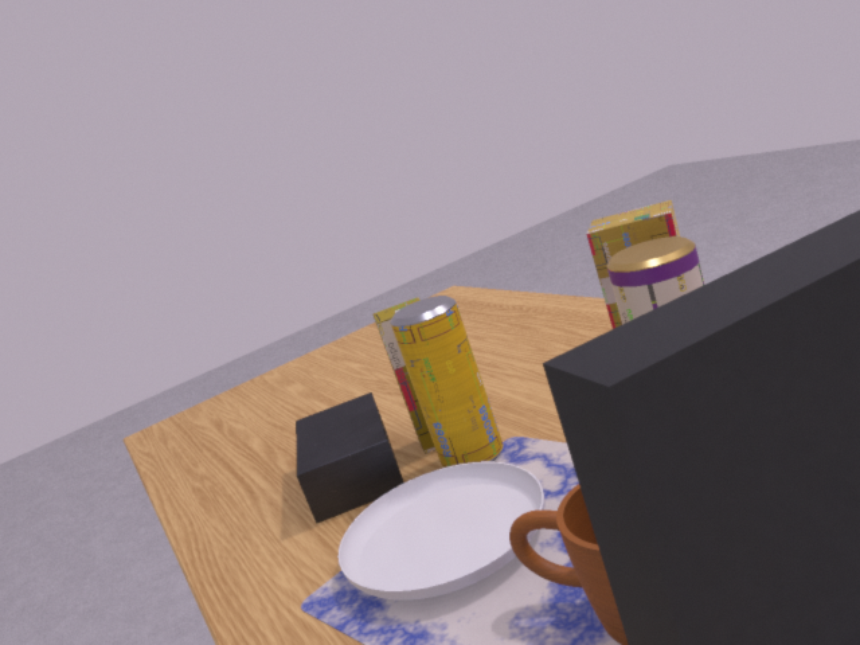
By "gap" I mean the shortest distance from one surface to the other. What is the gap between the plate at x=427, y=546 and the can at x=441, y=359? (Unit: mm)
13 mm
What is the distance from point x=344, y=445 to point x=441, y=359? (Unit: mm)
115 mm
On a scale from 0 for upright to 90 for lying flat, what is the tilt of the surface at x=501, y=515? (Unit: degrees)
90°
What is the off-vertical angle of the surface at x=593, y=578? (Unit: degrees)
4°
